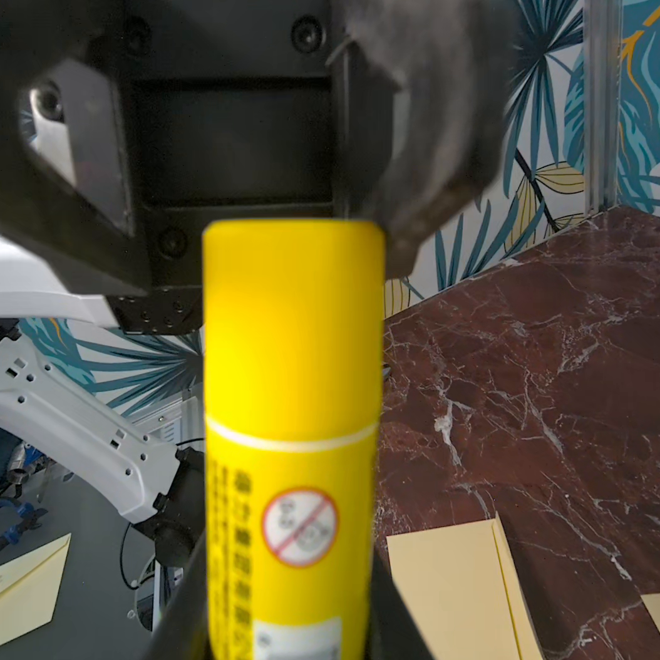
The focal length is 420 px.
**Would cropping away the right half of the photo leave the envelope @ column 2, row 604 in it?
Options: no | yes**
yes

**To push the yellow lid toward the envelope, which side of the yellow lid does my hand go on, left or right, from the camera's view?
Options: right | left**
right

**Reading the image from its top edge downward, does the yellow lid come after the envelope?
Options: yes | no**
no

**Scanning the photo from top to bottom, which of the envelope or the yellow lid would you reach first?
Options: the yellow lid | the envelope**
the yellow lid

